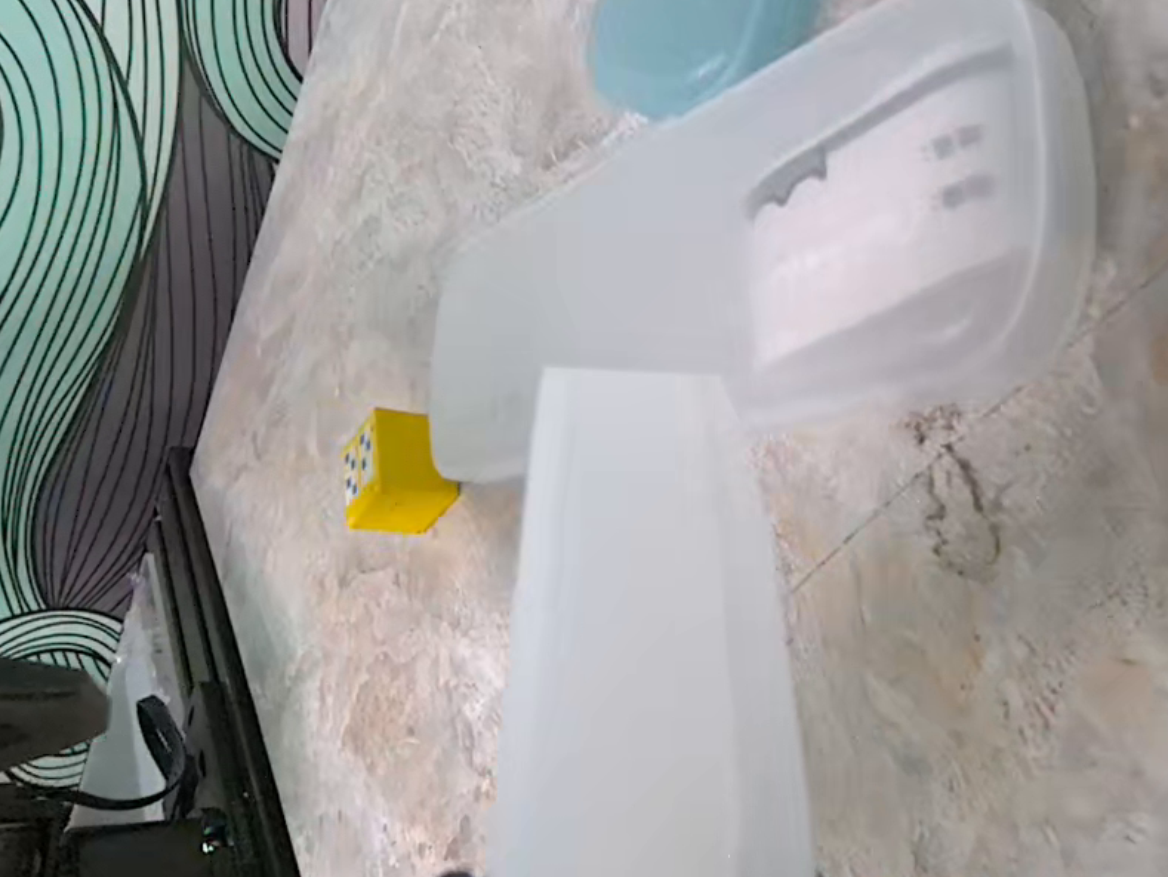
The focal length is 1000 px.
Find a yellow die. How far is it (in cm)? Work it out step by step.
Location: (397, 495)
Endpoints: (401, 412), (401, 532)
Span in pixels = 532 - 412 = 120 px
Physical span ≈ 3.8 cm
Distance = focal length * physical span / span in pixels = 1000 * 3.8 / 120 = 31.7 cm
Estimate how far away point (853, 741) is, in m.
0.183
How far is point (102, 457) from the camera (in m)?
0.660
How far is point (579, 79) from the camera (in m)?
0.315
